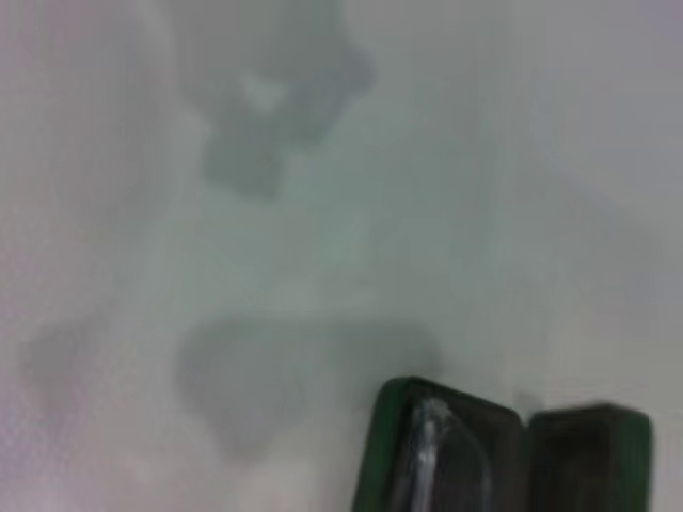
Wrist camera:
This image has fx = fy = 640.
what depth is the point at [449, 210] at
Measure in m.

0.305 m

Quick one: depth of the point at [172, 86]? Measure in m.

0.246 m

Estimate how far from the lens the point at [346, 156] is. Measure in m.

0.280 m

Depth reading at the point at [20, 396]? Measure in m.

0.206 m

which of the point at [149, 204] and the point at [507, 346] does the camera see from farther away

The point at [507, 346]

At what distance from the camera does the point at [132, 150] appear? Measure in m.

0.235 m

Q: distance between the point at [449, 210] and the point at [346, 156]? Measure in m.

0.059 m

